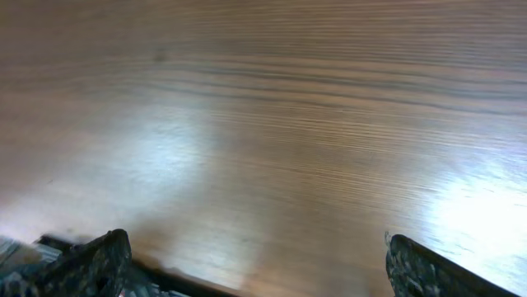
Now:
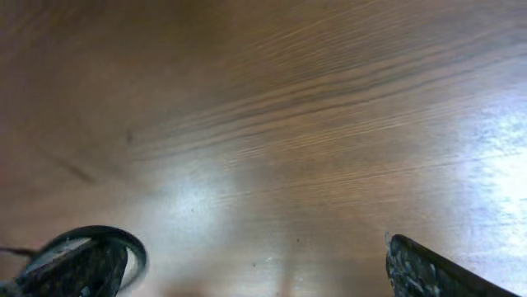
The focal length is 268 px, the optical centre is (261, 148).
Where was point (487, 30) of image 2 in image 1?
out of view
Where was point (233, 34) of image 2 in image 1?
out of view
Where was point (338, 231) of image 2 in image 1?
[356, 234]
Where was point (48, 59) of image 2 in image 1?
out of view
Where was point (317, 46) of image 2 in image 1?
[454, 29]
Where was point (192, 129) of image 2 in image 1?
[246, 74]
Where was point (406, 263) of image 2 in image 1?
on the gripper
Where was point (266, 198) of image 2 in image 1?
[296, 178]
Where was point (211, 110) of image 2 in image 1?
[281, 59]
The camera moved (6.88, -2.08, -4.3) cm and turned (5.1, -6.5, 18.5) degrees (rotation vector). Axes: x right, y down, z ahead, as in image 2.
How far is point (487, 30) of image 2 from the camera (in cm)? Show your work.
In image 1: out of view, so can't triangulate
Estimated depth ≈ 17.0 cm
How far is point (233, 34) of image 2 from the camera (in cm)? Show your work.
In image 1: out of view, so can't triangulate
Estimated depth ≈ 21.7 cm
